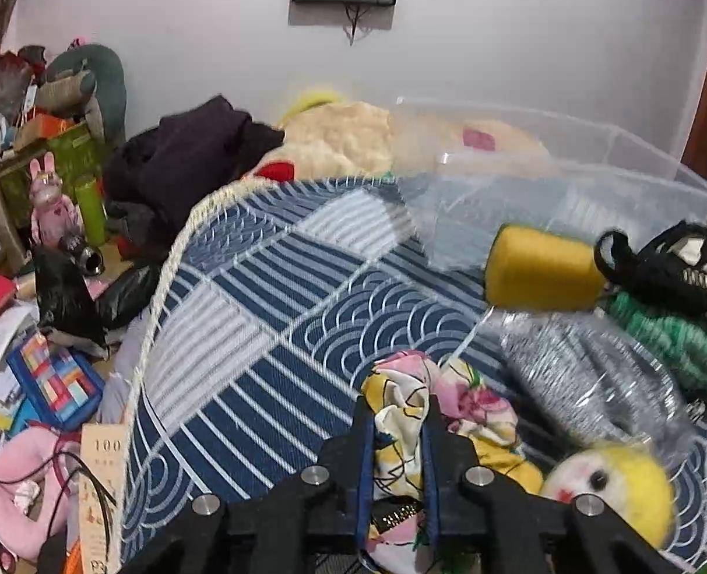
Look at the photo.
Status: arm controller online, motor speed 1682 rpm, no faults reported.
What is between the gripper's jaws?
A colourful patterned piece of fabric in pink, white and yellow is between the jaws.
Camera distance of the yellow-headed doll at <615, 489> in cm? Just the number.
6.9
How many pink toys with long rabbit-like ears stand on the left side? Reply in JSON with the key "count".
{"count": 1}
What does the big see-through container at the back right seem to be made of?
It seems to be made of clear plastic.
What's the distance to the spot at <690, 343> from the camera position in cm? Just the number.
11.4
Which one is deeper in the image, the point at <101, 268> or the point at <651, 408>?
point at <101, 268>
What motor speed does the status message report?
1682 rpm
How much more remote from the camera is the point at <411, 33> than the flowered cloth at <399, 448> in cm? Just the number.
111.3
